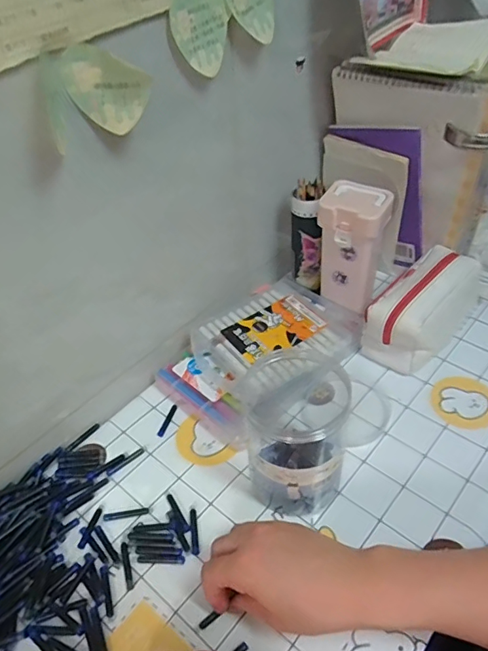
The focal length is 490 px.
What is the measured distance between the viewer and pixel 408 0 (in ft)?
2.19

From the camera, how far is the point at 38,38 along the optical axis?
369 mm

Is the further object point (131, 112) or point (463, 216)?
point (463, 216)

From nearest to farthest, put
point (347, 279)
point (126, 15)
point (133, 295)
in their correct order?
point (126, 15)
point (133, 295)
point (347, 279)

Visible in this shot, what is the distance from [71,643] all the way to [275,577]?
205 millimetres

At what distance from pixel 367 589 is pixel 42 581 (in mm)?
309

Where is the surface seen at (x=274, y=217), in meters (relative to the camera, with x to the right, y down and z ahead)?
(0.047, -0.163, 0.747)

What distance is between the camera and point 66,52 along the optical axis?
1.280 ft

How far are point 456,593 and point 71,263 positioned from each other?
479 mm

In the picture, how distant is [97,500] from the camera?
52.2cm

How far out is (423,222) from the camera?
71.2 cm

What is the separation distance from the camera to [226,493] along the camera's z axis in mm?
522

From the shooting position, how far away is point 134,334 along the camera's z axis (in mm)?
630

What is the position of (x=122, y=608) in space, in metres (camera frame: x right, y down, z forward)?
(-0.113, 0.264, 0.441)

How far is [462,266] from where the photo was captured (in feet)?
2.22

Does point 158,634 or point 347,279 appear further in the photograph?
point 347,279

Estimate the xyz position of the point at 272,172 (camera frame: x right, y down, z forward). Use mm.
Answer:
(40, -214, 700)

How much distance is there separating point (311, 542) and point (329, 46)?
57.9cm

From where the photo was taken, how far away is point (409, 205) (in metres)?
0.70

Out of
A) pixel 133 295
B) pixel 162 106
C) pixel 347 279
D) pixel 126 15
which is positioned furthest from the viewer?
pixel 347 279

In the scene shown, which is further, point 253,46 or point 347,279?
point 347,279

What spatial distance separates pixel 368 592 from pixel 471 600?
0.242 feet

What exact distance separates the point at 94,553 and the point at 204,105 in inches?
18.86
